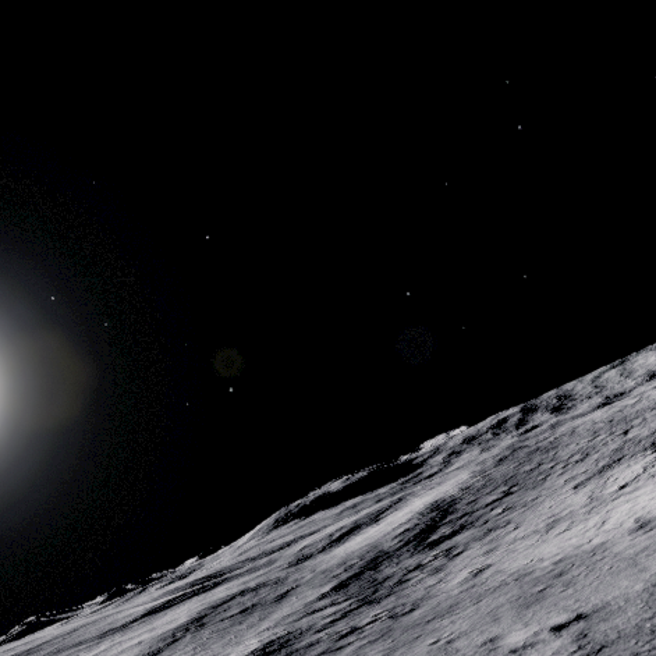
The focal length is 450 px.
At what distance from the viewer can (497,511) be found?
90.0 ft

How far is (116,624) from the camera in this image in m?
47.0

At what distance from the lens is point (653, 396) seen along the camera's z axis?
45.5 meters

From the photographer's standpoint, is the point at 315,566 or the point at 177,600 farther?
the point at 177,600

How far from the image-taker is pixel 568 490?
83.8ft

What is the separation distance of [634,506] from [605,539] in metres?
3.69

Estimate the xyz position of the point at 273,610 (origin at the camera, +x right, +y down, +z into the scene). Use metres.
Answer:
(-3.27, 17.00, 25.24)

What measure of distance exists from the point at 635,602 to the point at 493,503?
20.5 meters

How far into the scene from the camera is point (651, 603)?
1000 centimetres

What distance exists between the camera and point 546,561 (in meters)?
15.7

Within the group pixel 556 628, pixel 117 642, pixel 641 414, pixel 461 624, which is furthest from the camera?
pixel 641 414

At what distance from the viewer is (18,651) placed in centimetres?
5382

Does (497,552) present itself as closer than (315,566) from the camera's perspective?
Yes

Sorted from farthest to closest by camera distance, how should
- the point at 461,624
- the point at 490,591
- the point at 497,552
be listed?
1. the point at 497,552
2. the point at 490,591
3. the point at 461,624

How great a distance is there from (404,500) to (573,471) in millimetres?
27318

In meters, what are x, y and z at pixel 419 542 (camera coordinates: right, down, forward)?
(5.82, 13.95, 27.88)

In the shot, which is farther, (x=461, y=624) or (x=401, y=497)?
(x=401, y=497)

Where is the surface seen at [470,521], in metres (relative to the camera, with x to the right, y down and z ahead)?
(8.92, 12.49, 27.83)

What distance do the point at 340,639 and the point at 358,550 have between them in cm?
1847

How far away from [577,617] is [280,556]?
50848 millimetres

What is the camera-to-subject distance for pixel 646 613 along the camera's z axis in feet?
31.6

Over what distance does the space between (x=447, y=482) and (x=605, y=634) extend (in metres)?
43.2

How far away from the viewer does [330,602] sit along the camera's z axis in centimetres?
2238
